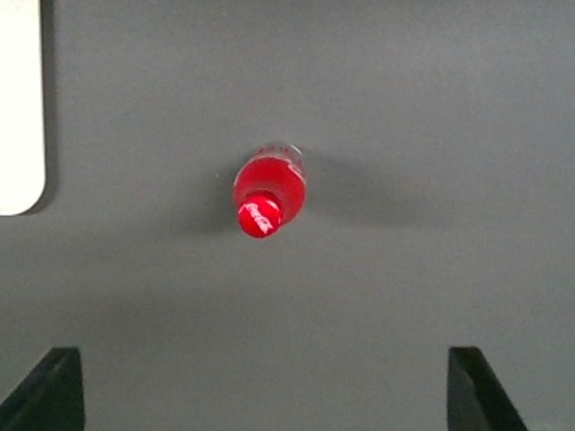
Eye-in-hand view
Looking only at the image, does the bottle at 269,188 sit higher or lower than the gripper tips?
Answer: In the image, the bottle at 269,188 appears higher than the gripper tips.
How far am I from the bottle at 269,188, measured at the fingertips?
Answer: Distance is 23.3 centimeters.
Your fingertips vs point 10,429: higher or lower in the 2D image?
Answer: In the 2D image, the fingertips appear higher than point 10,429.
